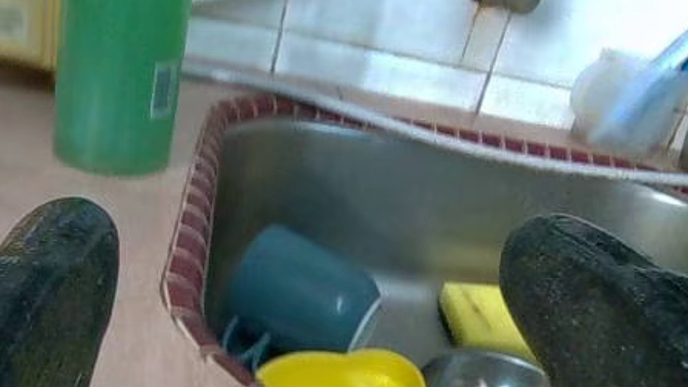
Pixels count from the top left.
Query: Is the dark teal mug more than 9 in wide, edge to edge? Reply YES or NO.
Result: NO.
